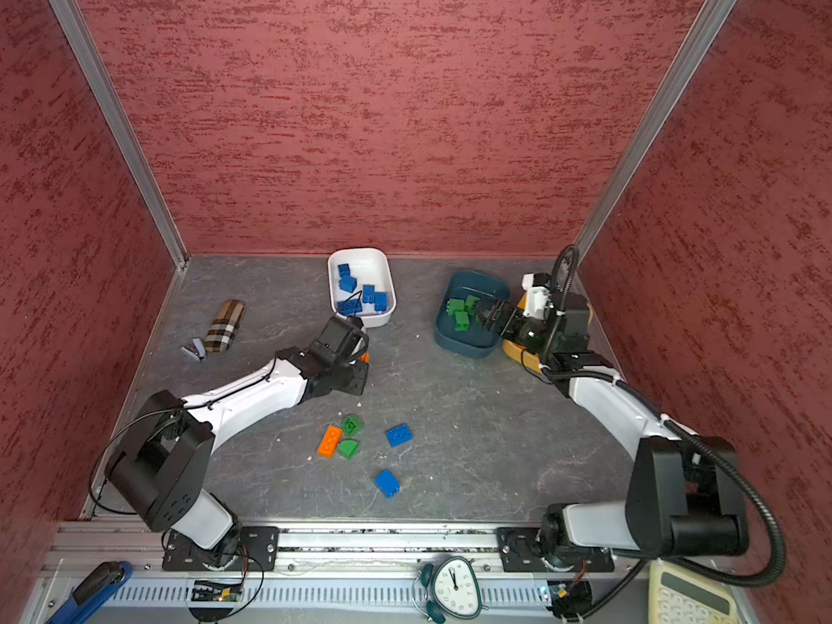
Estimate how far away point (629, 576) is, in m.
0.708
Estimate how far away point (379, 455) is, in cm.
87.4
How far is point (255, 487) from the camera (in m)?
0.835
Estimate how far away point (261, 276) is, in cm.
119.8
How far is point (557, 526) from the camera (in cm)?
67.2
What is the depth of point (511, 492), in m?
0.826
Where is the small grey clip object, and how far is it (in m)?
(195, 351), 1.009 m
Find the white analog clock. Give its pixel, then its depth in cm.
(448, 587), 69.1 cm
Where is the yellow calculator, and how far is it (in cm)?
(684, 605), 68.8 cm
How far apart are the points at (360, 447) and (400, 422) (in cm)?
10.7
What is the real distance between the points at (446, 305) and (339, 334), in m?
0.498
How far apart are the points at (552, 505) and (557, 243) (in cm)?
78.4
